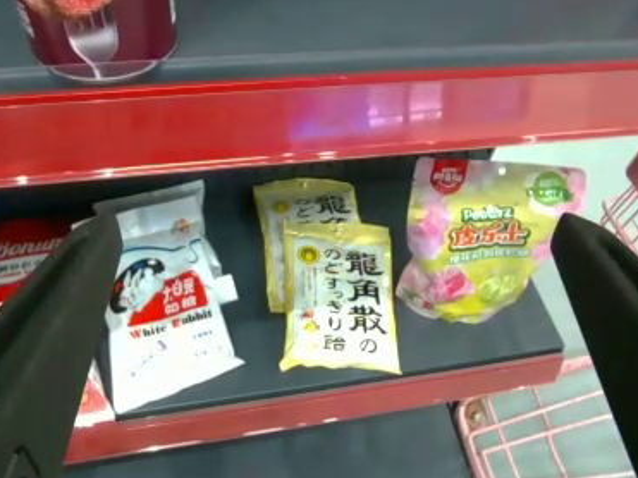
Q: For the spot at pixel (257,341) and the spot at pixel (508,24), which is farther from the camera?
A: the spot at pixel (257,341)
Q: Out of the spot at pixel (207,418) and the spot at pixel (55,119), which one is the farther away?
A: the spot at pixel (207,418)
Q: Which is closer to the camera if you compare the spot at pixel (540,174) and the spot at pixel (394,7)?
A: the spot at pixel (394,7)
